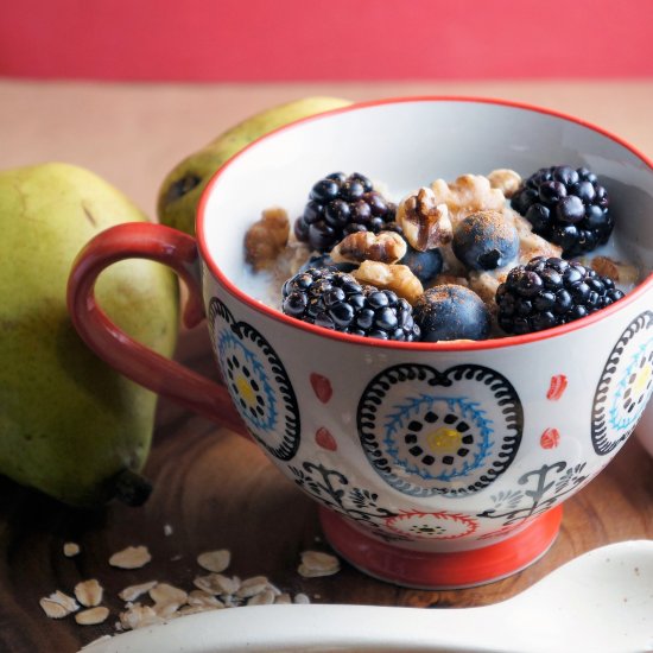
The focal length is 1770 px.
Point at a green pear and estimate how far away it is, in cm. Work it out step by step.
Pixel: (221, 152)
Endpoints: (157, 209), (340, 97)
Apparent span = sqrt((340 - 157)**2 + (209 - 97)**2) = 215 px
True span ~ 6.1 cm
Distance from the camera = focal length * true span / apparent span = 1770 * 6.1 / 215 = 50.2 cm
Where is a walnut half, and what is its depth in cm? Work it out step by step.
Pixel: (369, 248)
Endpoints: (331, 251), (406, 245)
Apparent span = sqrt((406 - 331)**2 + (251 - 245)**2) = 75 px
True span ~ 1.6 cm
Distance from the camera = focal length * true span / apparent span = 1770 * 1.6 / 75 = 37.8 cm
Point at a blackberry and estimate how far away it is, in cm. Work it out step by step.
Pixel: (348, 305)
Endpoints: (283, 287), (418, 328)
Apparent span = sqrt((418 - 283)**2 + (328 - 287)**2) = 141 px
True span ~ 2.9 cm
Distance from the camera = focal length * true span / apparent span = 1770 * 2.9 / 141 = 36.4 cm
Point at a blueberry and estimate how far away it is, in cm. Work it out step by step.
Pixel: (451, 314)
Endpoints: (413, 309), (489, 319)
Apparent span = sqrt((489 - 413)**2 + (319 - 309)**2) = 77 px
True span ~ 1.6 cm
Distance from the camera = focal length * true span / apparent span = 1770 * 1.6 / 77 = 36.8 cm
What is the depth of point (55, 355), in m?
0.422
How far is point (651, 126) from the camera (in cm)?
67.0
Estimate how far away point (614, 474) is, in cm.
43.4
